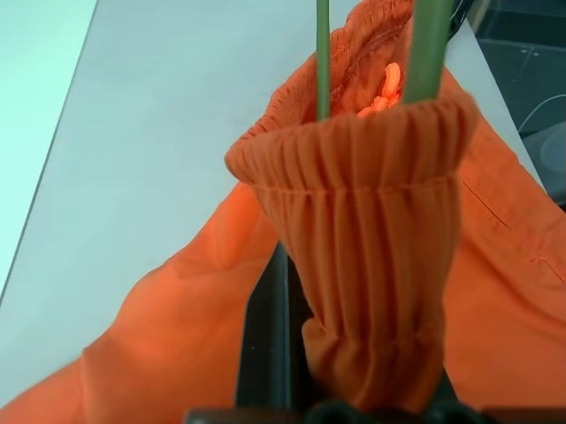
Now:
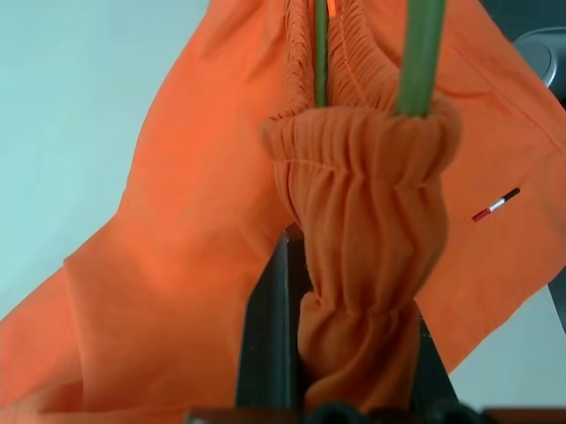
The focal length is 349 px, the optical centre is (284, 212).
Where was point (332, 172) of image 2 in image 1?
moved
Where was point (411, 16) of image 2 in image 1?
moved
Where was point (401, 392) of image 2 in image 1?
on the gripper
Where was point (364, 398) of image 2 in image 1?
on the gripper
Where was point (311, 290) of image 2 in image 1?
on the gripper
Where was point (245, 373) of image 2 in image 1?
on the gripper
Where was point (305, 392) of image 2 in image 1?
on the gripper
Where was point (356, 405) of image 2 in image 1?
on the gripper
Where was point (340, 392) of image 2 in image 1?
on the gripper
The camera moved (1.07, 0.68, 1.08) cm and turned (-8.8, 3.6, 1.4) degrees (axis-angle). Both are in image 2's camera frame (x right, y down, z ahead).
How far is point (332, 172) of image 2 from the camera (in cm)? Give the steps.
Same point in image 1: it moved, so can't triangulate
Depth ≈ 7.2 cm
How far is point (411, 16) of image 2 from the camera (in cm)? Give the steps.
Same point in image 1: it moved, so can't triangulate
Depth ≈ 7.3 cm
